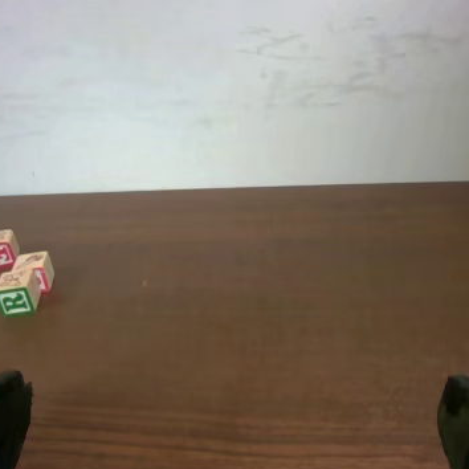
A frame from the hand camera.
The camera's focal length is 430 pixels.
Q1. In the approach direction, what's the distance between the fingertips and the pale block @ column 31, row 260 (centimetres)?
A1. 30.2

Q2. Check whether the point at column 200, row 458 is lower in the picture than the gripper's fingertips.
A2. yes

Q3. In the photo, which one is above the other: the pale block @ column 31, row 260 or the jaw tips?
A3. the pale block @ column 31, row 260

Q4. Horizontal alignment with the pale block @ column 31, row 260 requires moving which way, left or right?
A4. left

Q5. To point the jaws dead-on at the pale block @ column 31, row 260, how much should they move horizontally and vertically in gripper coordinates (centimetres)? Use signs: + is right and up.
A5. (-20.0, -12.5)

